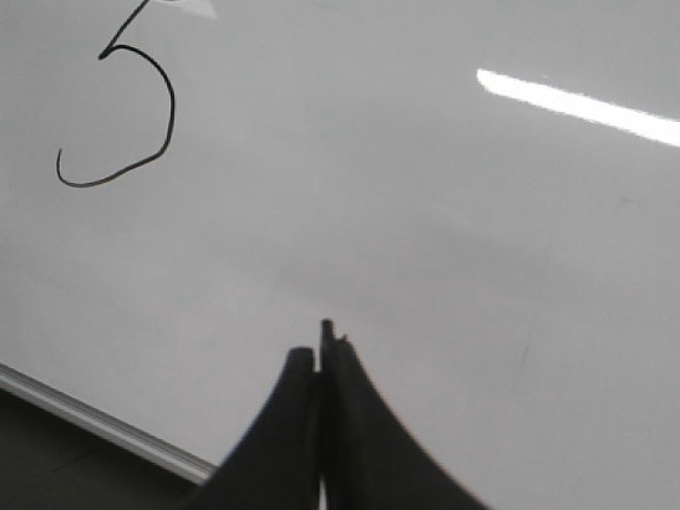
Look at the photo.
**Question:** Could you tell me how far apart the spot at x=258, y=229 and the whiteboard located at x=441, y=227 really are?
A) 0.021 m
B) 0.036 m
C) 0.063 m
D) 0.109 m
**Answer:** D) 0.109 m

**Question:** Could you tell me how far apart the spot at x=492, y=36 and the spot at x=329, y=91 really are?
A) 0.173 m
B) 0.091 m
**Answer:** B) 0.091 m

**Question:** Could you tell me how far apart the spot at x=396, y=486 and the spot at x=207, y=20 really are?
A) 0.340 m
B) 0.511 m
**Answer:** A) 0.340 m

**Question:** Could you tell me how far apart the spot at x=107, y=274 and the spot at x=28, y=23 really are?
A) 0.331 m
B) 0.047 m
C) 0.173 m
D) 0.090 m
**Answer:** C) 0.173 m

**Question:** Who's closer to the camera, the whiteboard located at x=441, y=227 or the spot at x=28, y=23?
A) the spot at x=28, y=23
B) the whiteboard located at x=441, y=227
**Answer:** B) the whiteboard located at x=441, y=227

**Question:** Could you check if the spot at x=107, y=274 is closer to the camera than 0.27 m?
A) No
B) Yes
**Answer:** A) No

